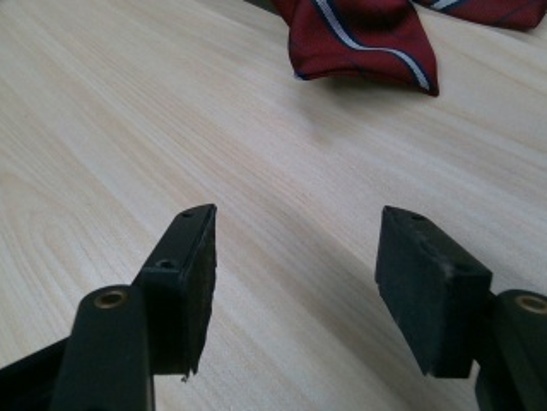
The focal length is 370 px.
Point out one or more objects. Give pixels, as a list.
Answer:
- red bow tie [364,33]

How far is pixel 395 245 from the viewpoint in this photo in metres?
0.09

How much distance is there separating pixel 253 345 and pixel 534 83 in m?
0.15

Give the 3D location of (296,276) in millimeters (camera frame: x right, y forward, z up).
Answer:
(9, 145, -28)

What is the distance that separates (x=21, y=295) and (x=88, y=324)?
0.475 feet

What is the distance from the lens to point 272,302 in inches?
5.65

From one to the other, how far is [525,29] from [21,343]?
0.26 meters

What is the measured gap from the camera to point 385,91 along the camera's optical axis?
0.16 m

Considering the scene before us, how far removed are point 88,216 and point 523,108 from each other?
194 mm

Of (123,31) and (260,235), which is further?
(123,31)

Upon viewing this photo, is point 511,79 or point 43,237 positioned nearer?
point 511,79

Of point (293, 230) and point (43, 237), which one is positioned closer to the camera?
point (293, 230)

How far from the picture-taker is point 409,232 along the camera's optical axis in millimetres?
85

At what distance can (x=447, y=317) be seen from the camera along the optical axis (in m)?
0.07

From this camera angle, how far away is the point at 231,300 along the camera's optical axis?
0.15 m

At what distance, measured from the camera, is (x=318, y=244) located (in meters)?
0.15

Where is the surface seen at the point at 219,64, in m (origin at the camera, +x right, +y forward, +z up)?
(-0.028, 0.191, 0.073)

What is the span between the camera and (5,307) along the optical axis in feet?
0.56
